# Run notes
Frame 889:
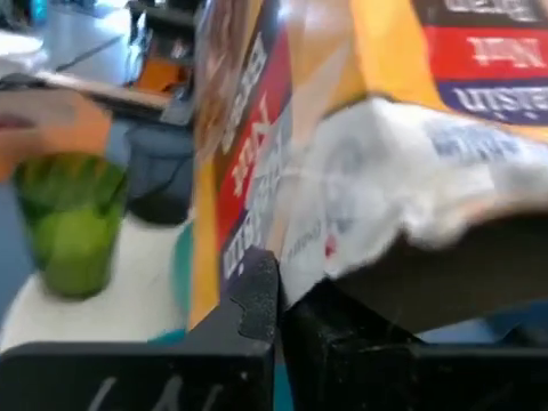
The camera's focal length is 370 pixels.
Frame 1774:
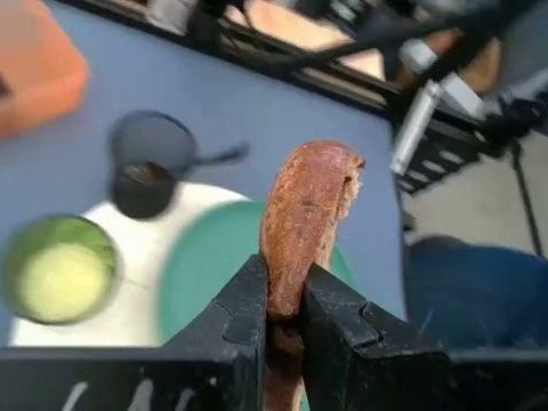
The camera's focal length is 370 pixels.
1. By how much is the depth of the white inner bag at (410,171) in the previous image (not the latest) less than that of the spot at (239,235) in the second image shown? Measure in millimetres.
398 mm.
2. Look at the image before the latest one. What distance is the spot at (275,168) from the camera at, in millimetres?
113 mm.
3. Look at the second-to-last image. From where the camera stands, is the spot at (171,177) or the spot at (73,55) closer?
The spot at (171,177).
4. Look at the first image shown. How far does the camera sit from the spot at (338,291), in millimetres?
79 mm.
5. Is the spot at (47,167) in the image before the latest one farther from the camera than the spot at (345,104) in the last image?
No.
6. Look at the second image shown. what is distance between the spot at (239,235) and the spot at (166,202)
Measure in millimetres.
100 mm.
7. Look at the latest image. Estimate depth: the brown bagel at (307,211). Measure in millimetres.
105 mm.
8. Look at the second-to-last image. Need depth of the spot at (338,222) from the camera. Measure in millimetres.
77 mm.
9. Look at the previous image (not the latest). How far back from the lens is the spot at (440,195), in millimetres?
64 mm.
